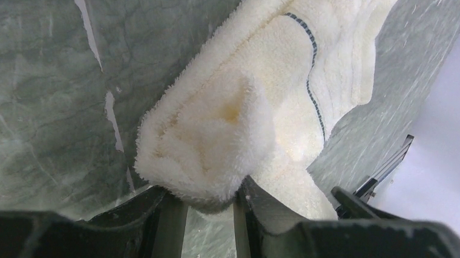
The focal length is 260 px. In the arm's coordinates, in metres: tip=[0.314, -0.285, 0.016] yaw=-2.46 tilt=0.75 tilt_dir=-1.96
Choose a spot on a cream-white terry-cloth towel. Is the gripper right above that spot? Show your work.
Cream-white terry-cloth towel: at (277, 77)
Spot straight below the gripper: (195, 155)
Offset right in the image: about 0.033 m
Offset up in the image: about 0.050 m
Image right, in the arm's axes = (cos(yaw), sin(yaw)) = (cos(-2.46), sin(-2.46)) = (-0.777, -0.630)
Image up, in the arm's axes = (-sin(yaw), cos(yaw)) = (0.630, -0.777)
Move = offset right * image right + offset up * image up = 0.033 * (-0.777, -0.630) + 0.050 * (0.630, -0.777) = (0.006, -0.060) m
New position = tip + move = (0.314, -0.285) + (0.006, -0.060) = (0.320, -0.345) m
Length of the move = sqrt(0.006^2 + (-0.060)^2) = 0.060 m
Lined up (within 0.02 m)? 0.060 >= 0.02, so no
